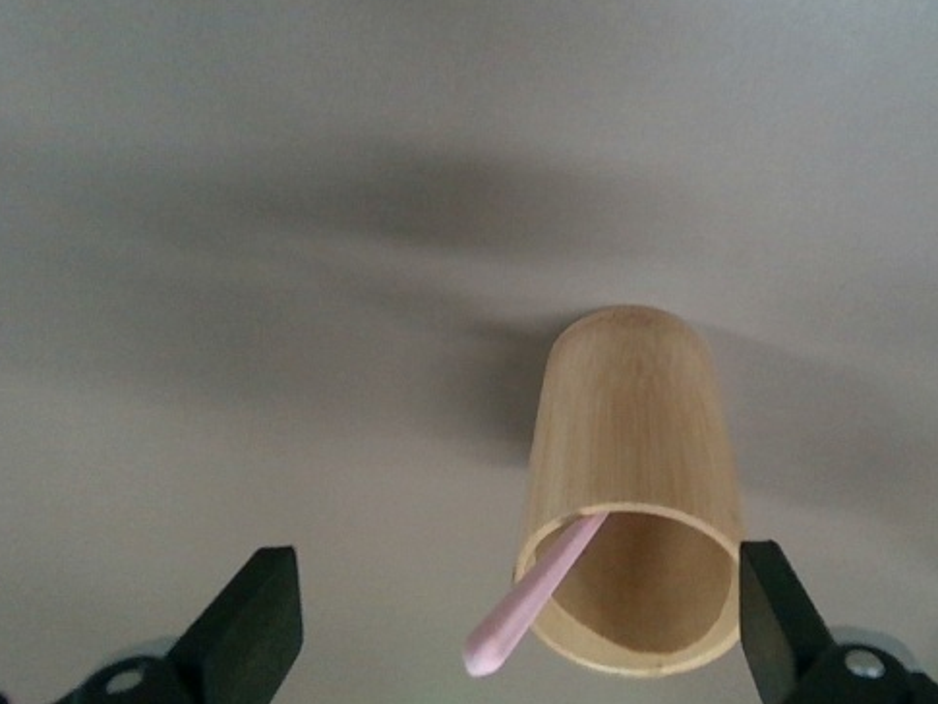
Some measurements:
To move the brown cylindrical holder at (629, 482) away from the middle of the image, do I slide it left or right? right
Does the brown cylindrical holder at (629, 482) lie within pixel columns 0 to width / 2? no
